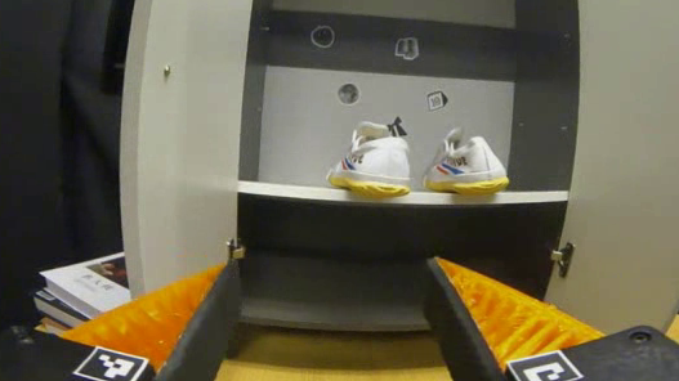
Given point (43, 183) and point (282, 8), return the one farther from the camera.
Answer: Point (43, 183).
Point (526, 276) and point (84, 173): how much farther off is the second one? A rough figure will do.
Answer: ~23 cm.
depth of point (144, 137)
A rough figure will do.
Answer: ~23 cm.
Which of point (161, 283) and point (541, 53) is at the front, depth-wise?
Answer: Point (161, 283).
